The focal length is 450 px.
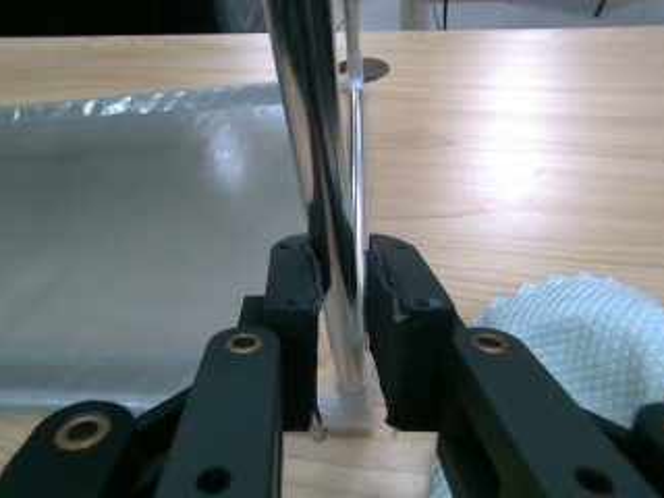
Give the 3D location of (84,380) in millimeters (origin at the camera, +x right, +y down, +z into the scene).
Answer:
(-104, 55, 182)

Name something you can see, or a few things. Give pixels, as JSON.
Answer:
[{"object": "white mesh cloth", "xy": [592, 343]}]

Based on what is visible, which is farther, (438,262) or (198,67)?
(198,67)

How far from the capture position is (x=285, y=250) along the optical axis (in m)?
0.096

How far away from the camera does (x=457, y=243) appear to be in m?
0.221

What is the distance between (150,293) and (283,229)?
0.074 m

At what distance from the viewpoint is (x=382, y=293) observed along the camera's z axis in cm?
8.6

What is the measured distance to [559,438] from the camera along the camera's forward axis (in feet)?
0.175

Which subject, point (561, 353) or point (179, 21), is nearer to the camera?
point (561, 353)

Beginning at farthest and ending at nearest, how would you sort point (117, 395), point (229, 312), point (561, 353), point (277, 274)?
point (229, 312)
point (117, 395)
point (561, 353)
point (277, 274)

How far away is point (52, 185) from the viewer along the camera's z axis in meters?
0.289

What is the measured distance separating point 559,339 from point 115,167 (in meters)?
0.280

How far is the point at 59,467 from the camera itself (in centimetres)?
4.8

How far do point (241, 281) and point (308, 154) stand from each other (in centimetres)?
14.4

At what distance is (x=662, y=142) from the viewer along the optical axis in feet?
0.872

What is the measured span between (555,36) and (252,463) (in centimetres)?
43.4

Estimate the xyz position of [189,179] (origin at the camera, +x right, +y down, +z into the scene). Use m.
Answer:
(-0.090, -0.044, 0.279)

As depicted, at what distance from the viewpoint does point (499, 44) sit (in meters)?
0.380
